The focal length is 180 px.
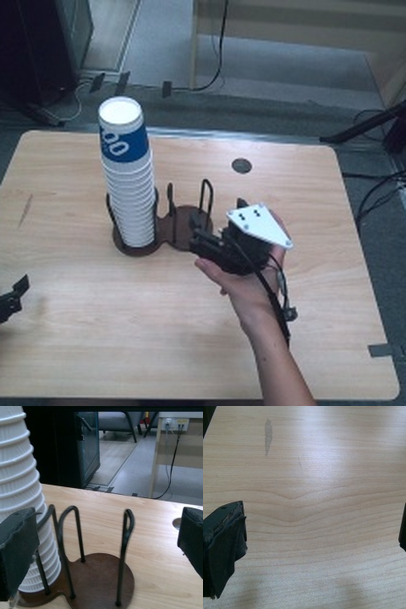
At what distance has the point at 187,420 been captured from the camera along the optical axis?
125.5 cm

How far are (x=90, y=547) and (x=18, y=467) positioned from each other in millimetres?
220

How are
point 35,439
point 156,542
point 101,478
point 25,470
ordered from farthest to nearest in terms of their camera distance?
point 101,478 → point 35,439 → point 156,542 → point 25,470

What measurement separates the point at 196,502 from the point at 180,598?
1.546 metres

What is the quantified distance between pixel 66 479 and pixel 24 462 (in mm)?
1483

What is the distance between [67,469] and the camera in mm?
1557

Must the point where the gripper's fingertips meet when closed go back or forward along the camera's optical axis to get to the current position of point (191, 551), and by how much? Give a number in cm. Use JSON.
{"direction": "back", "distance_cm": 2.5}

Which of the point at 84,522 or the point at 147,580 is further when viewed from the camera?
the point at 84,522

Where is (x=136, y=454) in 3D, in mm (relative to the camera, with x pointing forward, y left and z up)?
(2696, -508, 769)

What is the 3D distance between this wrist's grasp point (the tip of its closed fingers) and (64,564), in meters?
0.123

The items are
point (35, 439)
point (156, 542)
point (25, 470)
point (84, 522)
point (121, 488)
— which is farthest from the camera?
point (121, 488)

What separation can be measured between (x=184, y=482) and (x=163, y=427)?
31.79 inches

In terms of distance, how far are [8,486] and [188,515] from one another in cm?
15.7

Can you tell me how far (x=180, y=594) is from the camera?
270 millimetres

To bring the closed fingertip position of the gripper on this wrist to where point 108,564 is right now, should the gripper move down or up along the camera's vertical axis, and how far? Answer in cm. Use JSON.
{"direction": "down", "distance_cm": 8.5}

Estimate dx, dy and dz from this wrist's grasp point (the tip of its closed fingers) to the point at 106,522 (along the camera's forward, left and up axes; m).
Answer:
(0.298, -0.006, -0.025)

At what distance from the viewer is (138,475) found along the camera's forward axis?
2124mm

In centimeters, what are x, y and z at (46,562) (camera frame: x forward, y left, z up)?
(24.9, 7.5, -7.6)

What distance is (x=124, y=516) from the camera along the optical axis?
0.243 meters

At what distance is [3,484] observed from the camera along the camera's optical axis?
16.9cm

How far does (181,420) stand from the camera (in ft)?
4.158

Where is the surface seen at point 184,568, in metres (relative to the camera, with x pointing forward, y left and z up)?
(0.307, -0.136, -0.101)

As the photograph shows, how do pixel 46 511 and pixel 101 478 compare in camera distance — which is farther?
pixel 101 478

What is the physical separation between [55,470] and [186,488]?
4.175 feet

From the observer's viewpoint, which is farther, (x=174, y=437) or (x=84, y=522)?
(x=174, y=437)

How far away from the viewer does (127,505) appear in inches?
18.18

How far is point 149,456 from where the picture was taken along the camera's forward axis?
2.637m
